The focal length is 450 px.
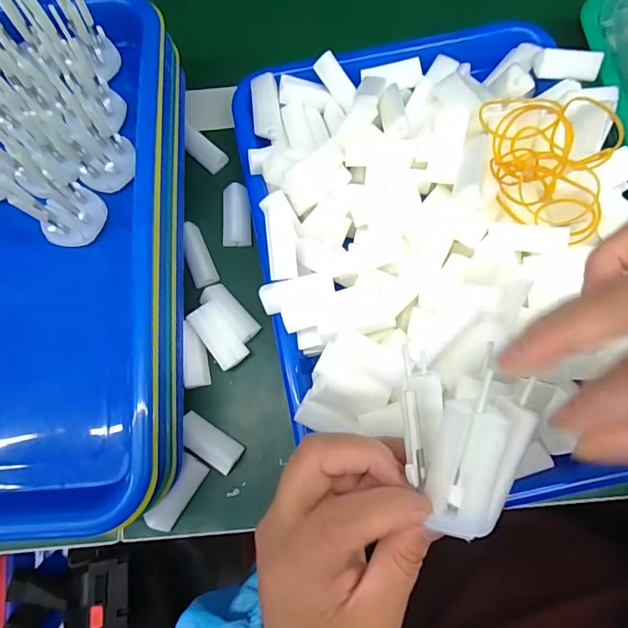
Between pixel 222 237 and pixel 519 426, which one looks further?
pixel 222 237

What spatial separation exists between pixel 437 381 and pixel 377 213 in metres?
0.159

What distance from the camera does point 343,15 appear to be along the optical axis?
847 millimetres

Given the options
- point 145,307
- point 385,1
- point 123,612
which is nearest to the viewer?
point 145,307

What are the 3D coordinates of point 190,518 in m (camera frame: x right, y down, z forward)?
(-0.081, 0.133, 0.292)

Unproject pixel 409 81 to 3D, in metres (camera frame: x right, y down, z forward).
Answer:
(0.071, -0.173, 0.333)

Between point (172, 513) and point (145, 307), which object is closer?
point (145, 307)

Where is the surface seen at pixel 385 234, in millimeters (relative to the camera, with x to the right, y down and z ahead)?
(50, -56, 312)

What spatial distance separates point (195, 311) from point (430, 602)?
250 millimetres

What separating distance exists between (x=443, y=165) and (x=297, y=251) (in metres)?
0.113

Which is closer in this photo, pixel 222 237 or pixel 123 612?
pixel 222 237

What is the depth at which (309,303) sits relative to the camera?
0.275 m

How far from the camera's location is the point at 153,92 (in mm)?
280

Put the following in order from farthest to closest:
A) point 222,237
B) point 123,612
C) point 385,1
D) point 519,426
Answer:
point 385,1
point 123,612
point 222,237
point 519,426

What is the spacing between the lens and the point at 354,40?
2.847 feet

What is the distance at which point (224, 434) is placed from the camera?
295mm

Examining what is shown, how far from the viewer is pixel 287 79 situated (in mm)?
335

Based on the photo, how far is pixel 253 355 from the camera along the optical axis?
319mm

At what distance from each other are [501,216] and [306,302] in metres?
0.146

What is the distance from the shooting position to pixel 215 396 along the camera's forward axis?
0.309 m

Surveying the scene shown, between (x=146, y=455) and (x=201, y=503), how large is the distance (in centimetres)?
8.5

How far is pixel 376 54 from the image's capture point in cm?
34.5

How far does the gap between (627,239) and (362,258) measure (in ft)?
0.523
